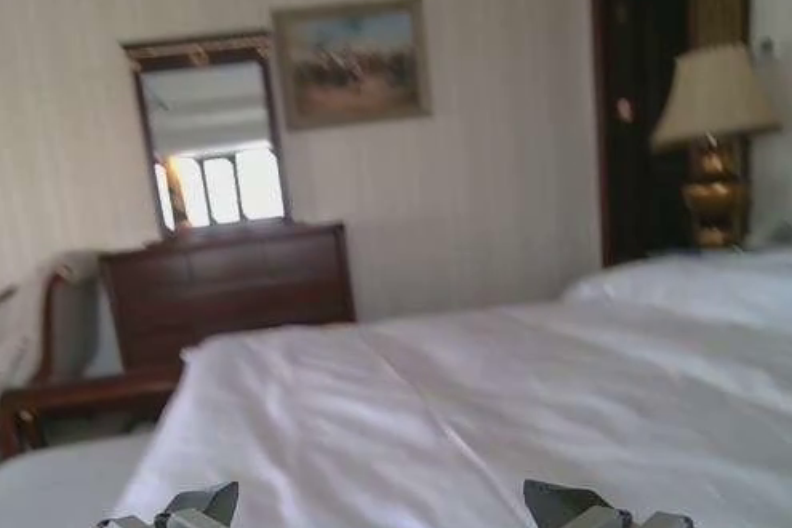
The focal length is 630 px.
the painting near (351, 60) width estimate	0.80 m
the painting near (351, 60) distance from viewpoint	3.38 m
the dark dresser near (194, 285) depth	3.03 m
